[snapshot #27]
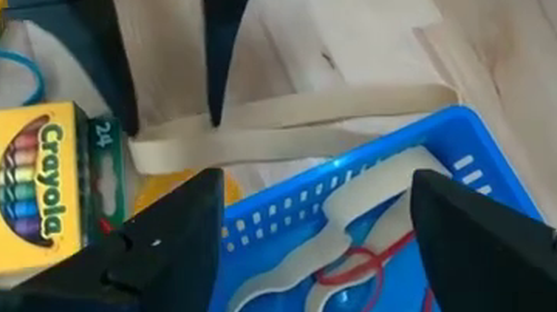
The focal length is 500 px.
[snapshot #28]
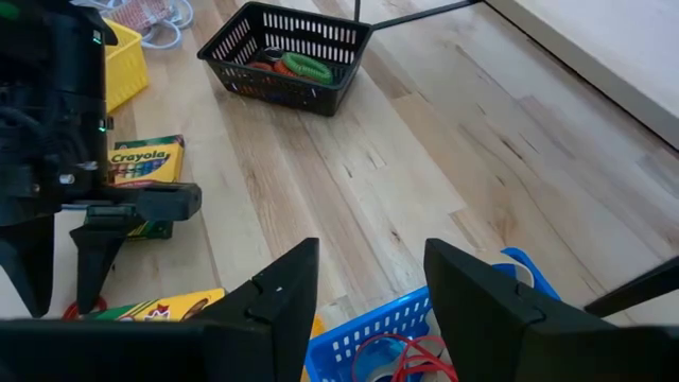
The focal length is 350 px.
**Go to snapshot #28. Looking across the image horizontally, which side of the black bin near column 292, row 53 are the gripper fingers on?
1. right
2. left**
1. right

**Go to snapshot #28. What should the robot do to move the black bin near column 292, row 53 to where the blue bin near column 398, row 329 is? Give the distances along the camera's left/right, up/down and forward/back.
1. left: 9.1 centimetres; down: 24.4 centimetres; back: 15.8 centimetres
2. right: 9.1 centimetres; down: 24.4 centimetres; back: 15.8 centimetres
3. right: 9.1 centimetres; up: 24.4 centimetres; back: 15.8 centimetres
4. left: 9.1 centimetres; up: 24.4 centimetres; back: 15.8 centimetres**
2. right: 9.1 centimetres; down: 24.4 centimetres; back: 15.8 centimetres

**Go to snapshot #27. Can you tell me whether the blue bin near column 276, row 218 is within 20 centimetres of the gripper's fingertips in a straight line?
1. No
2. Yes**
2. Yes

